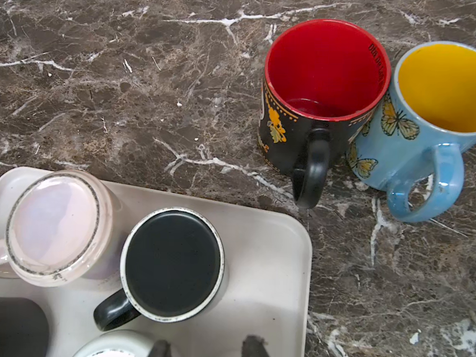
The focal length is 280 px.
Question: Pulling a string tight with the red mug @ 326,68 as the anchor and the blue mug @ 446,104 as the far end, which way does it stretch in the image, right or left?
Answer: right

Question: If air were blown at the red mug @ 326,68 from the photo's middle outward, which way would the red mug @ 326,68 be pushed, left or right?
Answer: right

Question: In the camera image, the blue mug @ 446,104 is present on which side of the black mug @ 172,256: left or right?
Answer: right

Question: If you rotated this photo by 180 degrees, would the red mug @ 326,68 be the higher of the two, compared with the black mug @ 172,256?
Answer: no

